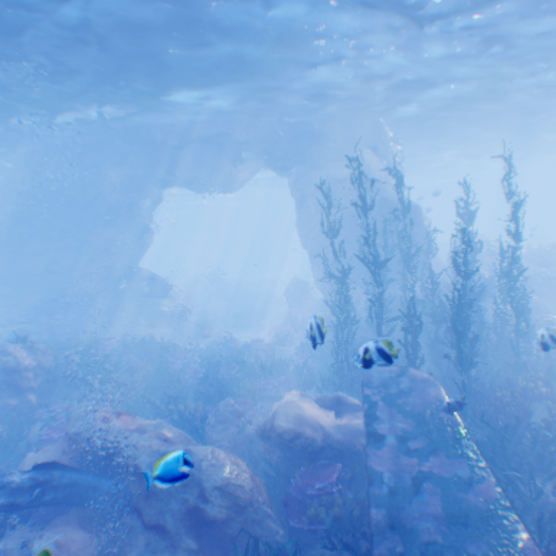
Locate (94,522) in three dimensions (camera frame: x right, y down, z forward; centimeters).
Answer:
(-404, 539, 1014)

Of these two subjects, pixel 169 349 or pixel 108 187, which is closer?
pixel 169 349

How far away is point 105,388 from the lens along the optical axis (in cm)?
1733

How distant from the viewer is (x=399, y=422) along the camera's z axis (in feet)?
31.8

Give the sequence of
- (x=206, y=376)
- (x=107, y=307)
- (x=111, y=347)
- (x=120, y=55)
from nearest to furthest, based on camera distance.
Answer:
1. (x=120, y=55)
2. (x=111, y=347)
3. (x=206, y=376)
4. (x=107, y=307)

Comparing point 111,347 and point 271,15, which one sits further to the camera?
point 111,347

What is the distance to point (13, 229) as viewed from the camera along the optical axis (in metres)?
28.4

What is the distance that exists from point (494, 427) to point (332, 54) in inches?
550

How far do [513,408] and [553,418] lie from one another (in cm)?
103

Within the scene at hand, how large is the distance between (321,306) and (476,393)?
1779 cm

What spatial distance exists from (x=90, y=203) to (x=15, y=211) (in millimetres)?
4405

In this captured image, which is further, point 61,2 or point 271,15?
point 271,15

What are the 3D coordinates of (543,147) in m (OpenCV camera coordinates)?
(25.26, -12.32, 43.41)

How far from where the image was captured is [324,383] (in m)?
18.2

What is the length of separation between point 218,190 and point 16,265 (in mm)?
13402

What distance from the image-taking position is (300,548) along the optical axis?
8.93m

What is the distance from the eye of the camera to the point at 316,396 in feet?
42.0

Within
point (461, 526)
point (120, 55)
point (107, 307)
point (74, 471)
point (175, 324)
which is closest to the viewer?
point (461, 526)

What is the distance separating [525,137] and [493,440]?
3428 cm

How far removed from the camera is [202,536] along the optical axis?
9074 millimetres

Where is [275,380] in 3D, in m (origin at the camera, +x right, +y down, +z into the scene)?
(-0.07, 4.24, 18.79)

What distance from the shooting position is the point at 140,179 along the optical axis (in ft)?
89.6

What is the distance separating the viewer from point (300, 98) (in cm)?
2253
